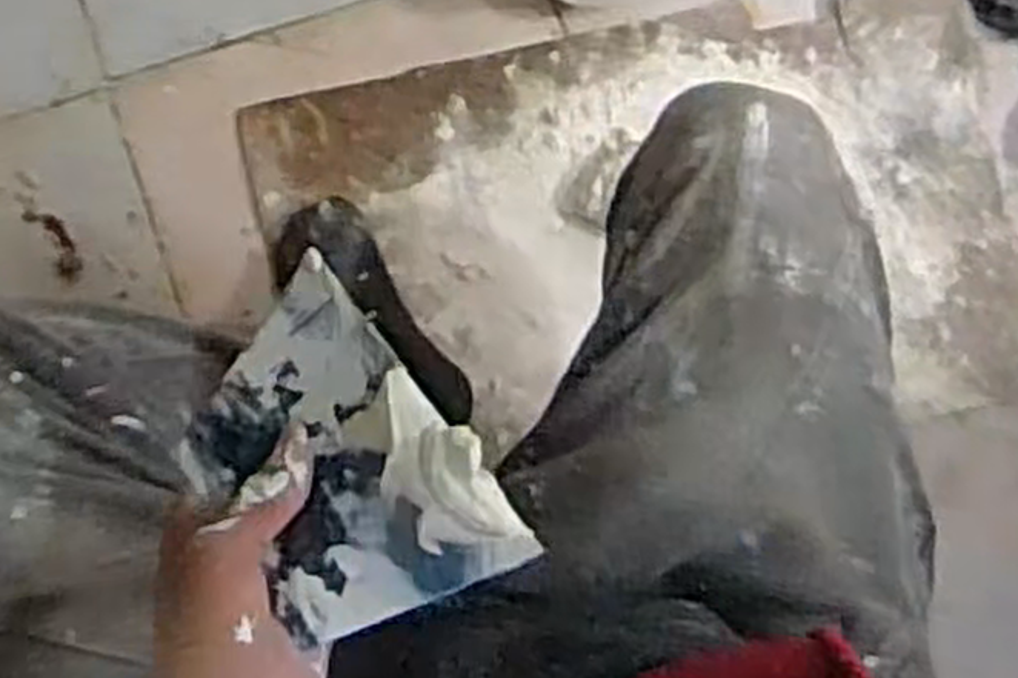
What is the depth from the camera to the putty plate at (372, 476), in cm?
46.9
